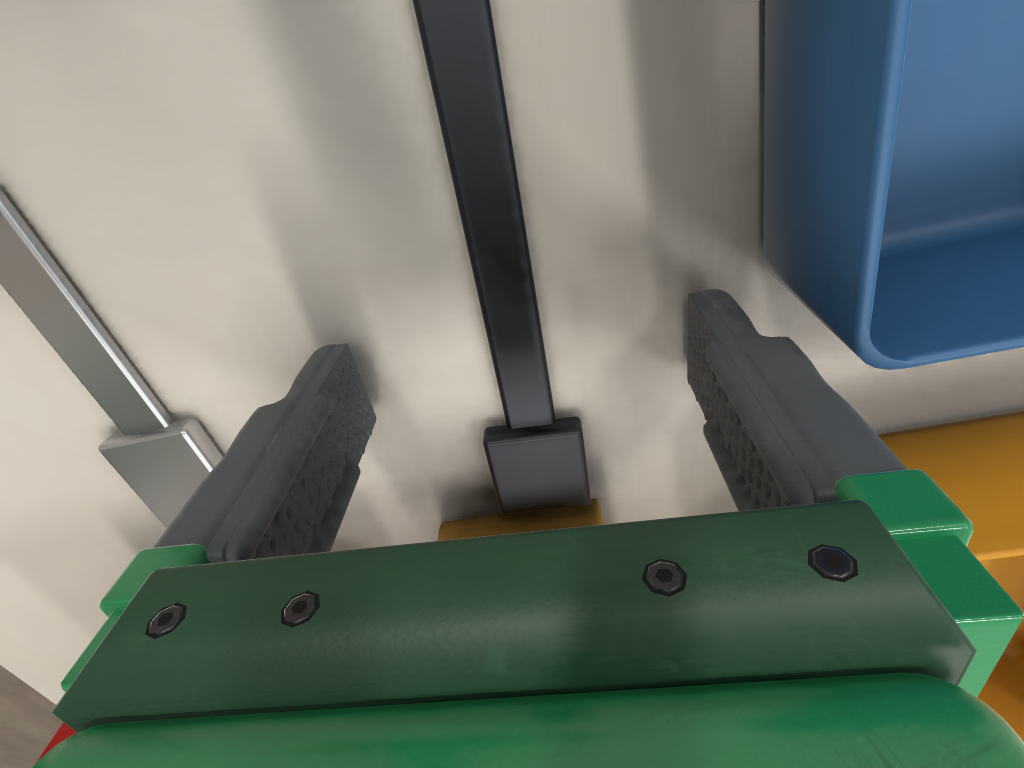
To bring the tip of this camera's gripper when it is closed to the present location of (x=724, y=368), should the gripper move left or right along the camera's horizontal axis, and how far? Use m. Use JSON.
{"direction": "right", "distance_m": 0.042}

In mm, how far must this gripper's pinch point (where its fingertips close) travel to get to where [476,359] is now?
15

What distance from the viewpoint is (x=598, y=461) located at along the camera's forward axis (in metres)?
0.181

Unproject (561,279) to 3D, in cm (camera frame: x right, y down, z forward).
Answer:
(1.4, -2.9, 14.5)

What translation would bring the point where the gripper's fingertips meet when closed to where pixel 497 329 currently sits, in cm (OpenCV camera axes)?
(-0.6, -0.9, -0.4)

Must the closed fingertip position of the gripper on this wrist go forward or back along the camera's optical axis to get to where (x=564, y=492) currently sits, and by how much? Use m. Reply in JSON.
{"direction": "forward", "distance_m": 0.023}

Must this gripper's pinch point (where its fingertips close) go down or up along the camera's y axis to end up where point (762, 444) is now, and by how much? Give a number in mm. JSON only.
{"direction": "down", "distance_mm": 17}

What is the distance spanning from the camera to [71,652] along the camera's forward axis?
25.5cm

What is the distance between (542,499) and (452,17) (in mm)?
137

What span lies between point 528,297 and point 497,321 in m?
0.011

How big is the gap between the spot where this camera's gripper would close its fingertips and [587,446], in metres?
0.043

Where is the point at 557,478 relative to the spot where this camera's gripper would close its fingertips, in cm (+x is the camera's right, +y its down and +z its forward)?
(1.3, 3.8, 2.0)

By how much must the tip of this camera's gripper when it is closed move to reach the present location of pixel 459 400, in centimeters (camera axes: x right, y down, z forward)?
(-1.9, 1.2, 1.5)

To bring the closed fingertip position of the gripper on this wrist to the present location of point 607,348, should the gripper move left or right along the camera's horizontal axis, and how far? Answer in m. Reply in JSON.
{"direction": "right", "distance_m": 0.026}

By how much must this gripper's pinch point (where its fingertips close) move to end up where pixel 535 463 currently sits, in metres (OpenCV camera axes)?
(0.005, 0.032, 0.017)

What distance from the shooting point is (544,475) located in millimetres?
173

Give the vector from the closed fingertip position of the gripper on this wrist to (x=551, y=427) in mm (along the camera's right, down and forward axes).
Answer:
(10, 20, 13)

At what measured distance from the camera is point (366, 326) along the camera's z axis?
0.507 feet

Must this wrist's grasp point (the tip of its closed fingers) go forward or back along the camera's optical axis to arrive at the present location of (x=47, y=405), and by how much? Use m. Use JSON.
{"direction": "forward", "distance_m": 0.020}
